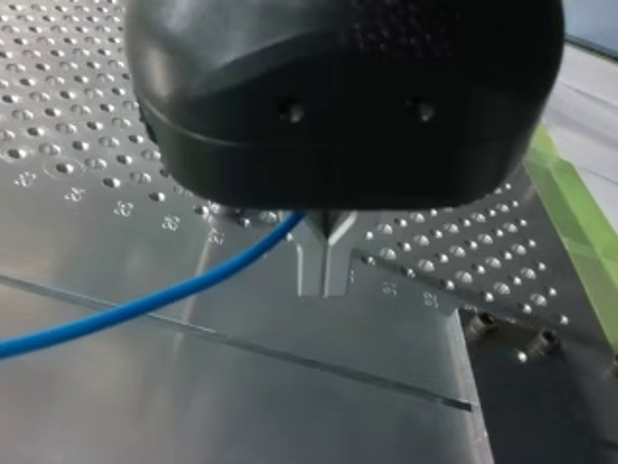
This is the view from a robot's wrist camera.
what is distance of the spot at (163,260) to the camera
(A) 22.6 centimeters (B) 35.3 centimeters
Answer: (A) 22.6 centimeters
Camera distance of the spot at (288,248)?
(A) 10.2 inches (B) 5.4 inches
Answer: (A) 10.2 inches
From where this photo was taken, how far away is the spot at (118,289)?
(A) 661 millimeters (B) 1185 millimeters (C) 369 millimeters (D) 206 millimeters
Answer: (D) 206 millimeters
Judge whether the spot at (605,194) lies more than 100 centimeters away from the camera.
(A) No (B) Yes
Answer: (A) No
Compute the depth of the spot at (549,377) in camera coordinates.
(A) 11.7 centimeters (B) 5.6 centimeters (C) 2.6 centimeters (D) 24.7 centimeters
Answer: (D) 24.7 centimeters
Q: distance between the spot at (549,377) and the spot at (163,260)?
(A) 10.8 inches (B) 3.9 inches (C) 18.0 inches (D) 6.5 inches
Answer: (D) 6.5 inches
